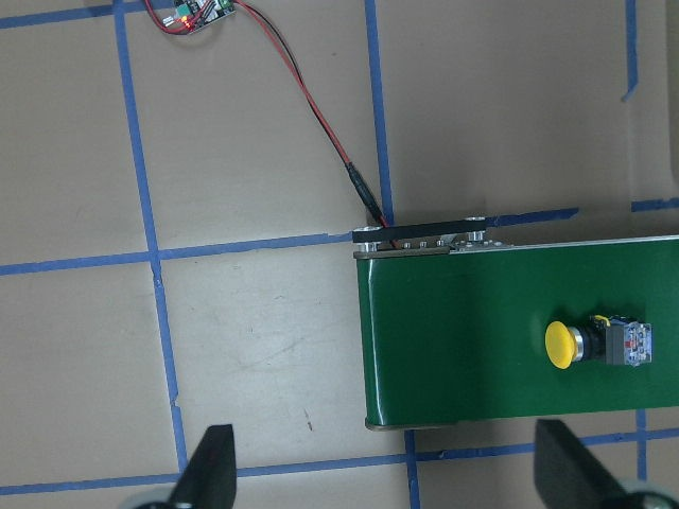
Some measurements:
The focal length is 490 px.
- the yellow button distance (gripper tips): 30.8 centimetres.
